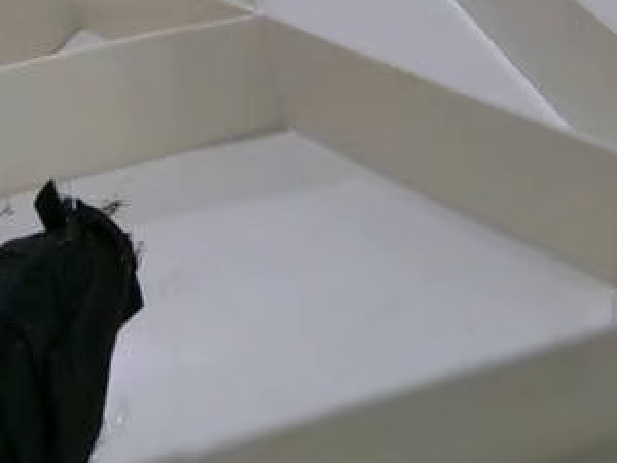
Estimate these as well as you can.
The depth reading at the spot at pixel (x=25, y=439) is 0.073 m.
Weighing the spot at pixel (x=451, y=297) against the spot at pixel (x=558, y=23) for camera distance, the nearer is the spot at pixel (x=451, y=297).
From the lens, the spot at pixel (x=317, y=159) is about 0.215 m away.
